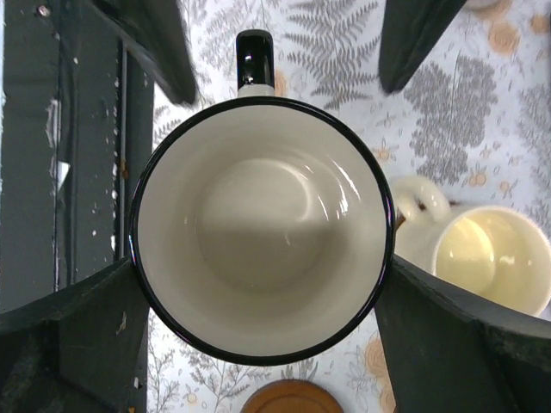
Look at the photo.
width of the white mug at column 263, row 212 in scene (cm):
8.7
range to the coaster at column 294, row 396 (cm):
35.0
